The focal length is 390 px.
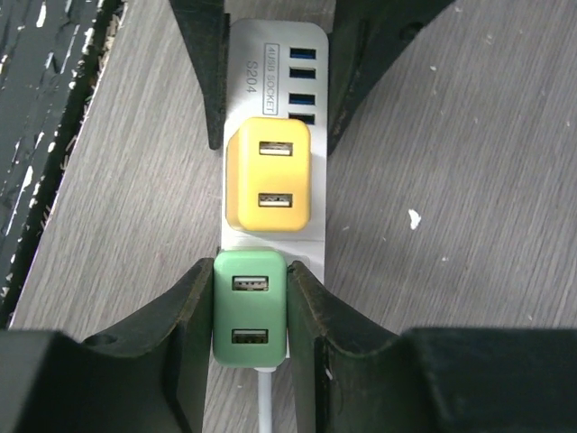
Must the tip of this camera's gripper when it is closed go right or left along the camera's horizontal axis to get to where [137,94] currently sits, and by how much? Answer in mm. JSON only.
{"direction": "left", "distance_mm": 69}

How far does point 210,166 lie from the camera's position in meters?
0.213

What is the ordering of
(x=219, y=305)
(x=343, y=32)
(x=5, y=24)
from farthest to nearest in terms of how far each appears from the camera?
(x=5, y=24)
(x=343, y=32)
(x=219, y=305)

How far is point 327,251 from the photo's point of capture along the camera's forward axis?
21.5 centimetres

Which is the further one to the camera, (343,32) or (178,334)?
(343,32)

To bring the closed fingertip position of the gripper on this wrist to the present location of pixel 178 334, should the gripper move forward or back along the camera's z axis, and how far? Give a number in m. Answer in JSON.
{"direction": "back", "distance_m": 0.064}

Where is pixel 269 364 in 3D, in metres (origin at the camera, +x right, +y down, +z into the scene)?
(-0.007, 0.050, 0.130)

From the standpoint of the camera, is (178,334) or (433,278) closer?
(178,334)

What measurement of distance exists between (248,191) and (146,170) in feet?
0.338

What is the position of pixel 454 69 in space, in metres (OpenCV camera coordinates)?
(0.090, -0.080, 0.219)

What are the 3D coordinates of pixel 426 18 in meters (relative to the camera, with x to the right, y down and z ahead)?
(0.046, -0.067, 0.136)

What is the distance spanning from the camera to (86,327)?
208 millimetres

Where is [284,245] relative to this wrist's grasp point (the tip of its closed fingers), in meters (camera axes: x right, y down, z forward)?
(0.013, -0.006, 0.033)

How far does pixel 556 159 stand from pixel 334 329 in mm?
202

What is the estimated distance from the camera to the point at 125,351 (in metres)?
0.064

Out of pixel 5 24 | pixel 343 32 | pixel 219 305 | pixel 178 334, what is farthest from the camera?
pixel 5 24

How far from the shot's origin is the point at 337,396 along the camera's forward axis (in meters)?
0.061

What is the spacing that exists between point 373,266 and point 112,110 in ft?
0.552

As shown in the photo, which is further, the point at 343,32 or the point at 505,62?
the point at 505,62

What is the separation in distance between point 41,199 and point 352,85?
17.8 cm

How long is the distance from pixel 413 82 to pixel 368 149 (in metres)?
0.044

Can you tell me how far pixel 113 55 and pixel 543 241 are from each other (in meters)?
0.257

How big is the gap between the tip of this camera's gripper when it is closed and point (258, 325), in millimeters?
25

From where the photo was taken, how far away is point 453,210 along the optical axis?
218 mm

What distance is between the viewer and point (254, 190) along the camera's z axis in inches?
5.25

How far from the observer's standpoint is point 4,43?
0.677 ft

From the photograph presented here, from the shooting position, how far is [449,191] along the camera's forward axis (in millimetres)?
218
